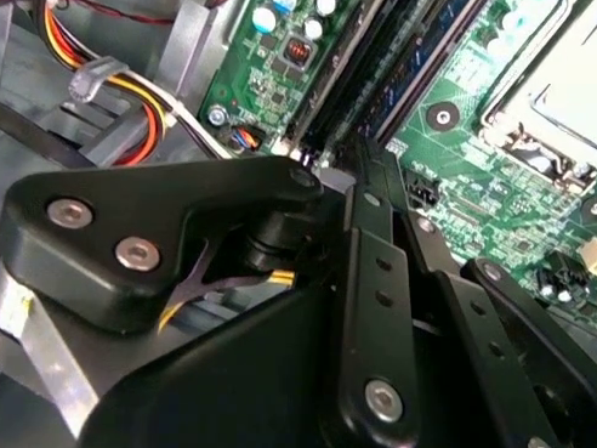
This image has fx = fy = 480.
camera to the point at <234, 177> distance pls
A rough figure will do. I'd estimate 11 centimeters.
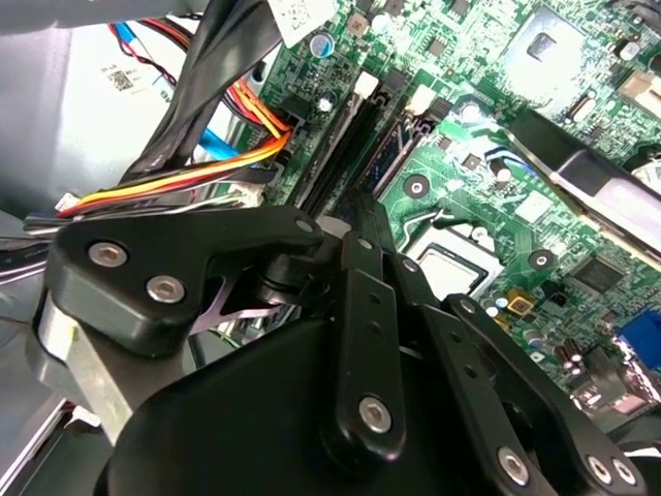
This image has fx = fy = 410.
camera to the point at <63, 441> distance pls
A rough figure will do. I'd estimate 24 centimeters.
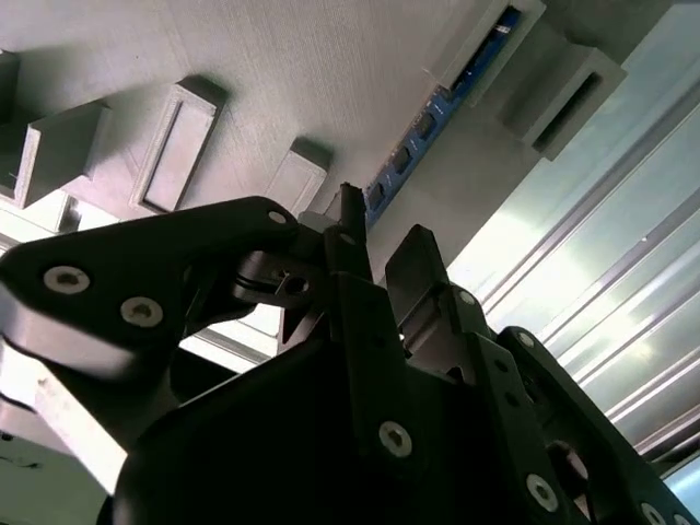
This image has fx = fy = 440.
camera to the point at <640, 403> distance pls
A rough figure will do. I'd estimate 26 centimeters.
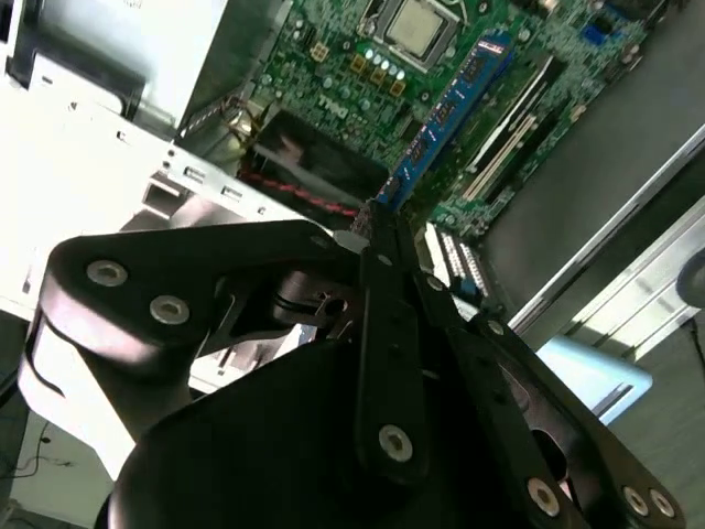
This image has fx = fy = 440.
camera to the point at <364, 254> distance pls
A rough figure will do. I'd estimate 12 centimeters.
